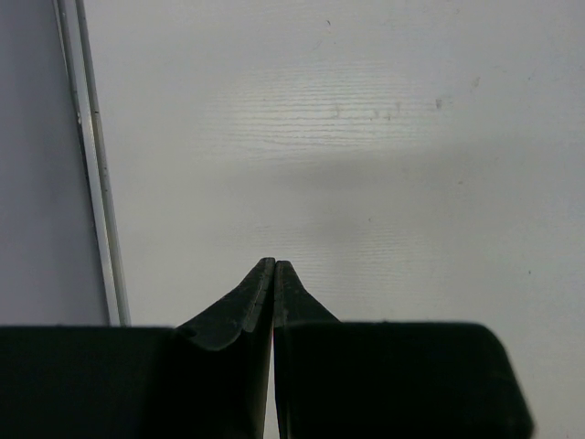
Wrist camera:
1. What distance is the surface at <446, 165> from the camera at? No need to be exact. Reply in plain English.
The z-distance from the camera to the surface at <446, 165> is 28 cm.
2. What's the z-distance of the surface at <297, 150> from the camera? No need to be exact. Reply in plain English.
The scene depth at the surface at <297, 150> is 29 cm.
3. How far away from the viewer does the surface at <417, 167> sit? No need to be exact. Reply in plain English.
The depth of the surface at <417, 167> is 28 cm.
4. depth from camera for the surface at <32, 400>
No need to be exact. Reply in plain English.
The camera sees the surface at <32, 400> at a depth of 3 cm.
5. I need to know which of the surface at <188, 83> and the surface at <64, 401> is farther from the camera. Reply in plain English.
Of the pair the surface at <188, 83> and the surface at <64, 401>, the one farther out is the surface at <188, 83>.
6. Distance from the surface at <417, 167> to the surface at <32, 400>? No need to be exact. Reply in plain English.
distance from the surface at <32, 400> to the surface at <417, 167> is roughly 28 cm
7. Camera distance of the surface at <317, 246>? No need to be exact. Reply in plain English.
The depth of the surface at <317, 246> is 30 cm.
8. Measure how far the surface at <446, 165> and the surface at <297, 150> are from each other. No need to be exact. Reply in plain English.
Measured in 3D, the distance from the surface at <446, 165> to the surface at <297, 150> is 12 cm.
